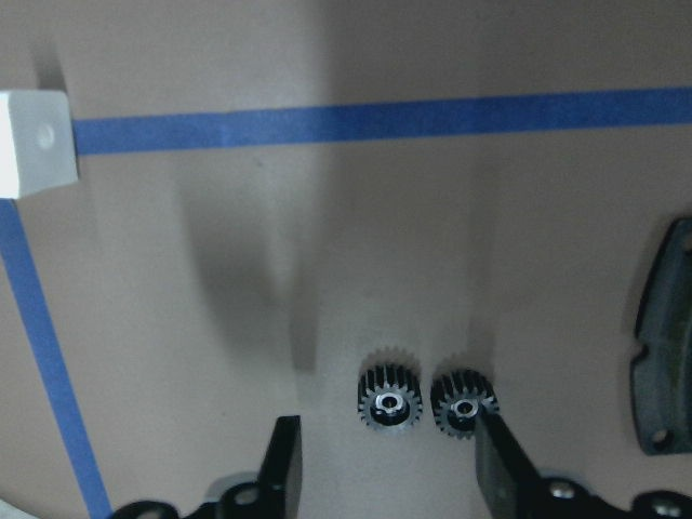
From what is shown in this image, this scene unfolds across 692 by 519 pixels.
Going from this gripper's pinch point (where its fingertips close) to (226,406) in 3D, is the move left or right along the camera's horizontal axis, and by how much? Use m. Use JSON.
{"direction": "left", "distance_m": 0.056}

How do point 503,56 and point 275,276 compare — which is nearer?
point 503,56

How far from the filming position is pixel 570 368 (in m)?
0.171

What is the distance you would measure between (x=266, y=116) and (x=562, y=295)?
107mm

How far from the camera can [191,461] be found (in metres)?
0.189

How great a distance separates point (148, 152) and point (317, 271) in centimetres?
6.1

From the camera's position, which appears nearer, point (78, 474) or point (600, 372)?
point (600, 372)

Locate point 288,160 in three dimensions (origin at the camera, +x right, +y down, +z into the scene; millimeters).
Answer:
(-18, -29, 146)

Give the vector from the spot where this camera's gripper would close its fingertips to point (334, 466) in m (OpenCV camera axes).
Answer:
(-0.018, 0.020, 0.029)

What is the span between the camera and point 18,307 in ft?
0.541

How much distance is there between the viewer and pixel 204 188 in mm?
149

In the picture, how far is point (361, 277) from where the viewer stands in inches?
6.28

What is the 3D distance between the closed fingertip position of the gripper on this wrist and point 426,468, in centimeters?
4.0

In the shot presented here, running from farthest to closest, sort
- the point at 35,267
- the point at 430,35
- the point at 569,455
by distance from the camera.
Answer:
1. the point at 569,455
2. the point at 35,267
3. the point at 430,35

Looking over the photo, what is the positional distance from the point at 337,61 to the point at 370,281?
66mm

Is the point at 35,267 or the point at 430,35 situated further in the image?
the point at 35,267

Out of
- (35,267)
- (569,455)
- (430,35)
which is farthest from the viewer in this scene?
(569,455)

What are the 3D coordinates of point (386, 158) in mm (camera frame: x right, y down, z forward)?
(11, -30, 145)

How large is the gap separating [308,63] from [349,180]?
3.4 centimetres

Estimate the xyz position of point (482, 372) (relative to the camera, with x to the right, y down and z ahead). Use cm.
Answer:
(4.6, 3.8, 17.3)

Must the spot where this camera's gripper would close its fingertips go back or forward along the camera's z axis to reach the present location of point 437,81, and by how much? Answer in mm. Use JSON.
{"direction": "back", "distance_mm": 23}

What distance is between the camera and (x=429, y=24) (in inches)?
5.20

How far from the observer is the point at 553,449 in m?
0.185

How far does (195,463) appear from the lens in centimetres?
18.9

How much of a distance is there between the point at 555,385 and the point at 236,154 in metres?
0.131

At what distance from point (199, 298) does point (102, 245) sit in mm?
34

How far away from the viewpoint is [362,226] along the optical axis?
0.502ft
